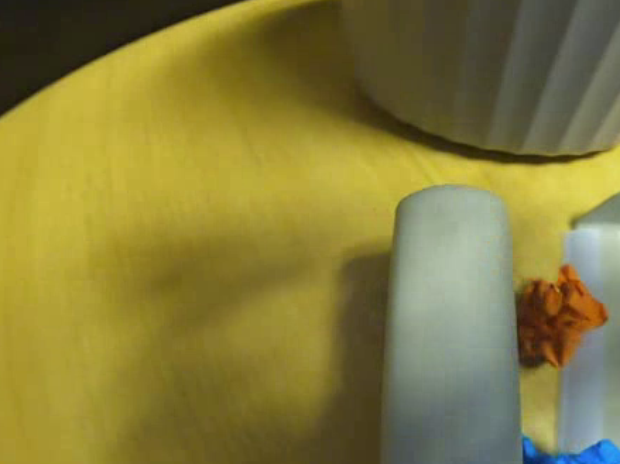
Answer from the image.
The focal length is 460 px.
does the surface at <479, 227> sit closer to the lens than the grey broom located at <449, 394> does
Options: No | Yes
No
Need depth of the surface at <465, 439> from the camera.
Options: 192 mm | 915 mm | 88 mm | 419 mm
88 mm
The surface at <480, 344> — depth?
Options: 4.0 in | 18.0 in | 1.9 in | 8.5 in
4.0 in
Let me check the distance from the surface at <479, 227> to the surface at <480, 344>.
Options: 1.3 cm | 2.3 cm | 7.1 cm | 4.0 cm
4.0 cm
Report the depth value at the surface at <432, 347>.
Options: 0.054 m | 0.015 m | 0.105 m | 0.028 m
0.105 m
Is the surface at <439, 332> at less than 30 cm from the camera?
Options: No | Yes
Yes
